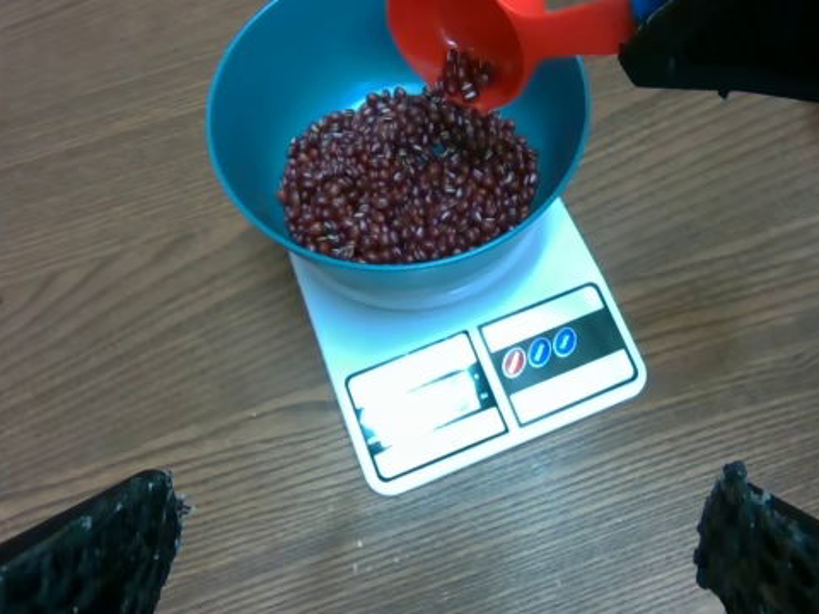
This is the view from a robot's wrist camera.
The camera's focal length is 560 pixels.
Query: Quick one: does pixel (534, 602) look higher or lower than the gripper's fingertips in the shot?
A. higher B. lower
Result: B
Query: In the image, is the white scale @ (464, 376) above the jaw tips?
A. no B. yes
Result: B
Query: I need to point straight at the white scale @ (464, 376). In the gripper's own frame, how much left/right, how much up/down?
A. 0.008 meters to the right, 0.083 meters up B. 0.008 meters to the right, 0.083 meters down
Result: B
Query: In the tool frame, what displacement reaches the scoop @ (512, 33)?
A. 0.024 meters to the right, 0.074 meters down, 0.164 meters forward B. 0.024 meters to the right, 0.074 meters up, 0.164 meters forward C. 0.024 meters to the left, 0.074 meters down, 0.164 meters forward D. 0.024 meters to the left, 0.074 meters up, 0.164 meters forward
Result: B
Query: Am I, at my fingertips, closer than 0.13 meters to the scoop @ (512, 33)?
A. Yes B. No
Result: B
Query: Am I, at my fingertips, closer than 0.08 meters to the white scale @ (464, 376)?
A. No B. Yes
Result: A
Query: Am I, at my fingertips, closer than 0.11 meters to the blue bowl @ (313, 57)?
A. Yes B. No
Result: B
